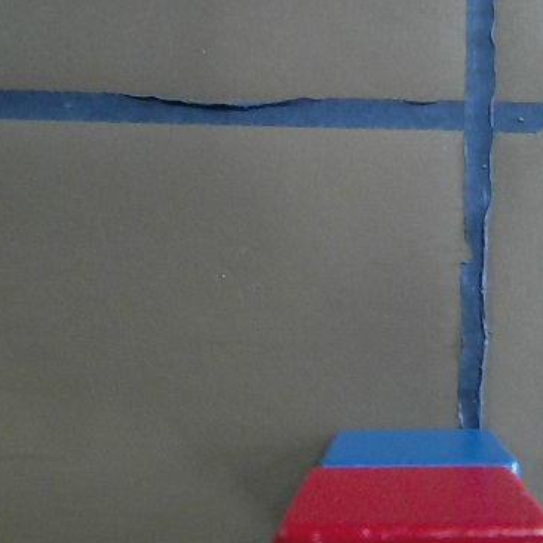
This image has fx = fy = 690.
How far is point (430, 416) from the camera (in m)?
0.216
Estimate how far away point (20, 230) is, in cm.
22.3
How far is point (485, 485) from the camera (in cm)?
15.2
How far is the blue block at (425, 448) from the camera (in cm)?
19.0
